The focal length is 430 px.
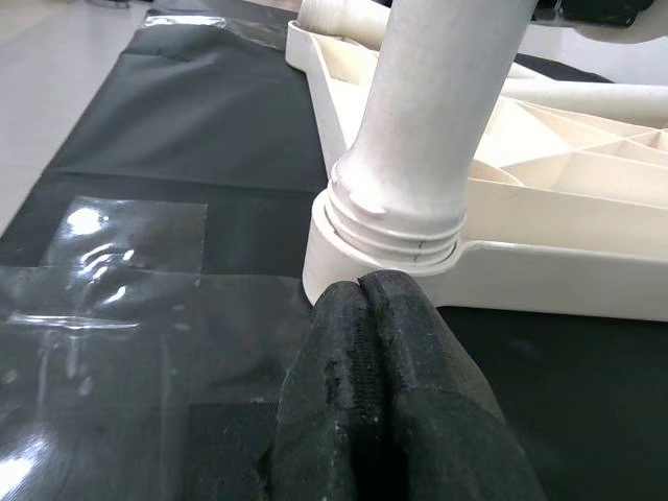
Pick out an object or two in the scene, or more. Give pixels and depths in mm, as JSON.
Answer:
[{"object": "black mat", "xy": [158, 137], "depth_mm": 255}, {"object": "corner socket", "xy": [360, 257], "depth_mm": 134}]

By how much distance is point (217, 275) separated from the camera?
0.567ft

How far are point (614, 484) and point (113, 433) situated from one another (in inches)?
6.37

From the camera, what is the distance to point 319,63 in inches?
11.94

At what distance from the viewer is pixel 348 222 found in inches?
5.35

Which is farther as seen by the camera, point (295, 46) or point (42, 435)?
point (295, 46)

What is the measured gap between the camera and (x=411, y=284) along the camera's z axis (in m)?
0.08

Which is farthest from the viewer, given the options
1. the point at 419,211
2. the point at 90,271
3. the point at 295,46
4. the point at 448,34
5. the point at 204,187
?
the point at 295,46

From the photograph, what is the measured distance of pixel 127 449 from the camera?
11.2 centimetres

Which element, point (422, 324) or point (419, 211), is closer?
point (422, 324)

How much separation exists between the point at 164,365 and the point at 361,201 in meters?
0.08

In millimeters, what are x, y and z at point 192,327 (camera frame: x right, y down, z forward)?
(-54, 30, 150)

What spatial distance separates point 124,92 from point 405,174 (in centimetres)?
25.6

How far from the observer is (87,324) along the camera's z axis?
0.14 metres

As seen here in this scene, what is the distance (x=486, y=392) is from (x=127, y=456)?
3.93 inches

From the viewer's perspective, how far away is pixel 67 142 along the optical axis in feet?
0.75

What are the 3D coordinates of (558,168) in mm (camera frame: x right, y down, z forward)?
(122, -43, 232)

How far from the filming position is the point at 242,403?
0.13m
